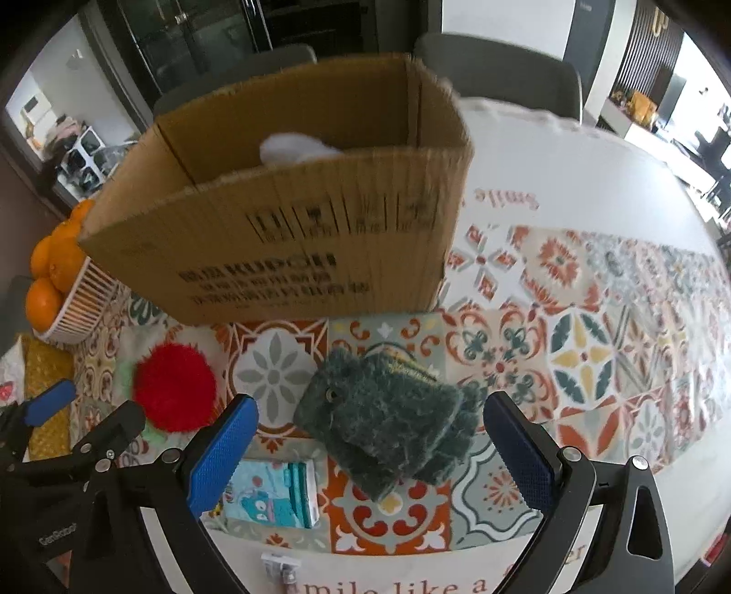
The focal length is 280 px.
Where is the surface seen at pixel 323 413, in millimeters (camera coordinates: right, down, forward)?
(-32, 68, 185)

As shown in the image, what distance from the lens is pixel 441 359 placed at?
0.215m

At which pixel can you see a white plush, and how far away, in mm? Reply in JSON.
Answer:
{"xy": [293, 147], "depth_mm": 198}

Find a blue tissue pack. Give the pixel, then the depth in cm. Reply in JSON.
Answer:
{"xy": [274, 494], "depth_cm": 16.1}

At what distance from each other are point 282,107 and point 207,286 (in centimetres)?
15.7

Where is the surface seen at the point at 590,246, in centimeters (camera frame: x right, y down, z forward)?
(25.4, -7.9, 24.3)

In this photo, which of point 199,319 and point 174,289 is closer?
point 174,289

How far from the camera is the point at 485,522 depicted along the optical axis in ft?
0.538

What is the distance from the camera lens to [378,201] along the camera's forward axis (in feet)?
0.352

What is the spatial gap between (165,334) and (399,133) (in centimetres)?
30.6

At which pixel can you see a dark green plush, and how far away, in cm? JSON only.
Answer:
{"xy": [389, 421], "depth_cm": 17.2}

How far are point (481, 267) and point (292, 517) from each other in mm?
258

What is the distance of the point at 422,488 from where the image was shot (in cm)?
18.1

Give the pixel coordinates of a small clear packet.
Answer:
(280, 567)

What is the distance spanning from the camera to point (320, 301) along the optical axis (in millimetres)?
196

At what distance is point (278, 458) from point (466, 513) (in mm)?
156

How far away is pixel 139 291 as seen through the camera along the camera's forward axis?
0.163 meters

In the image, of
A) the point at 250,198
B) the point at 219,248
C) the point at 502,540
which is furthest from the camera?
the point at 502,540

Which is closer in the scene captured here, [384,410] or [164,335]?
[384,410]

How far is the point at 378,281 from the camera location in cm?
17.2

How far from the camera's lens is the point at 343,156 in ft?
0.287
